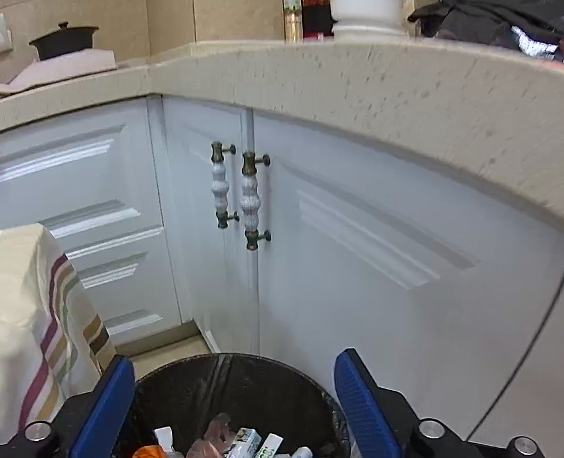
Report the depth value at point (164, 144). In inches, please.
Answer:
Its depth is about 28.8in.
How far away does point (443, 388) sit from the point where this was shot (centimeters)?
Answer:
Somewhere near 22.3cm.
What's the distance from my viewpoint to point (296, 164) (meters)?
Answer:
0.334m, roughly.
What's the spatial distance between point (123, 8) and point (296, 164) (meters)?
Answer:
1.123m
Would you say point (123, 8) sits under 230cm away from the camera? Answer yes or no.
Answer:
Yes.
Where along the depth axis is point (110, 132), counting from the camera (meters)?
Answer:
Close to 0.657m.
